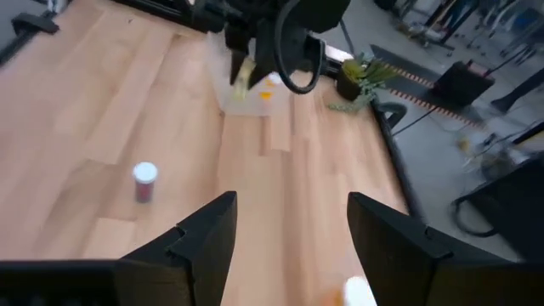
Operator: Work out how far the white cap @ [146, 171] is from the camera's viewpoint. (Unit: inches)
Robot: 12.8 inches
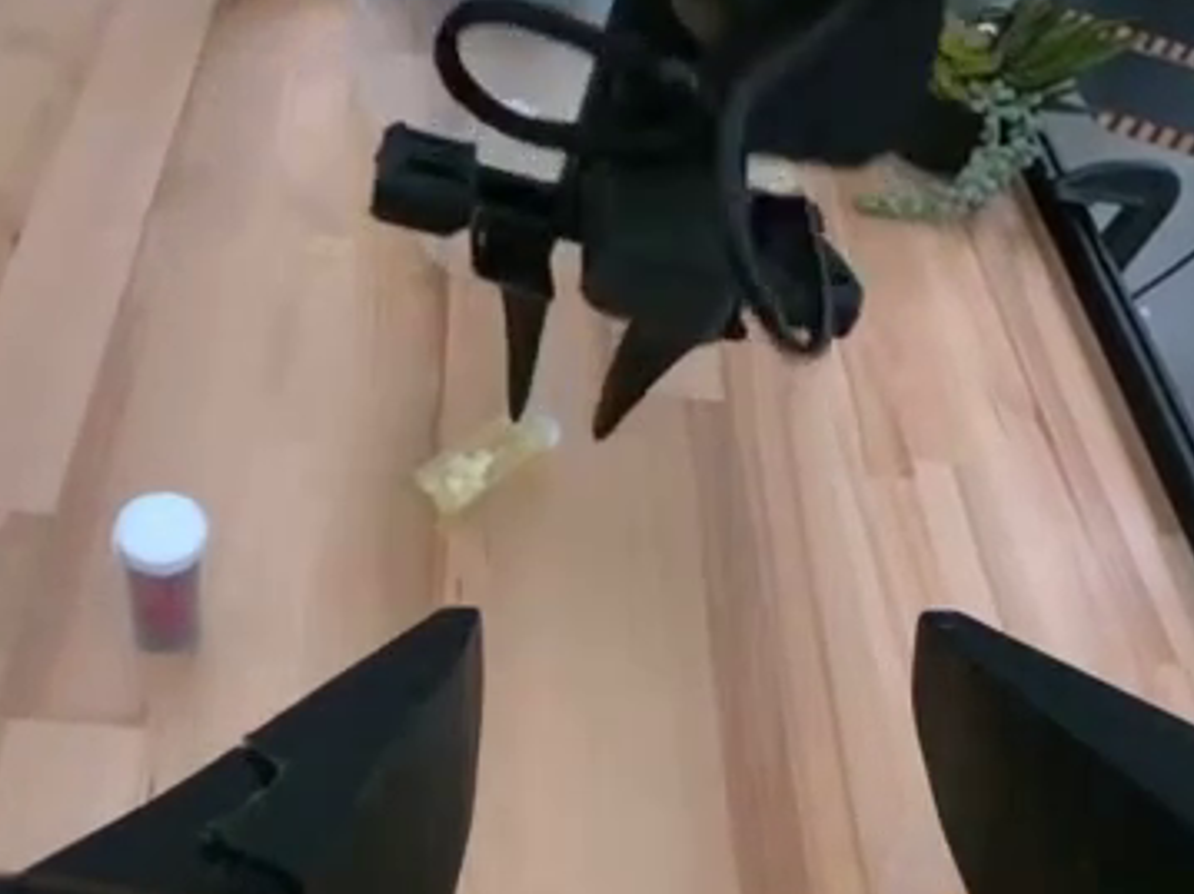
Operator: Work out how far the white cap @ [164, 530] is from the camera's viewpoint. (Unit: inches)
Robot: 12.9 inches
